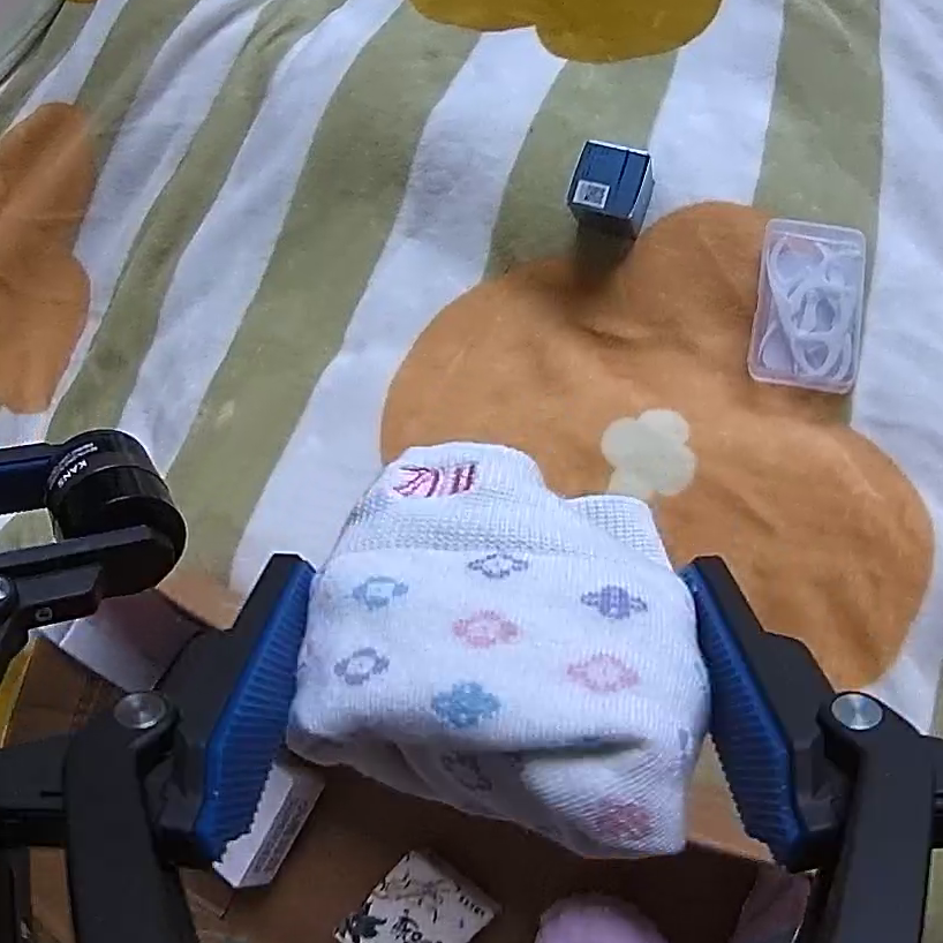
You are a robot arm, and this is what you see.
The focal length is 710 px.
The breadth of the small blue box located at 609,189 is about 4.0 cm.
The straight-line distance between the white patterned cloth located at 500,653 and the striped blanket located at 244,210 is 41.4 cm.
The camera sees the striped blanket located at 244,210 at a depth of 43.7 cm.
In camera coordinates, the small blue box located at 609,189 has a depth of 34.3 cm.
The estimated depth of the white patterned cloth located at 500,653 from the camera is 9.0 cm.
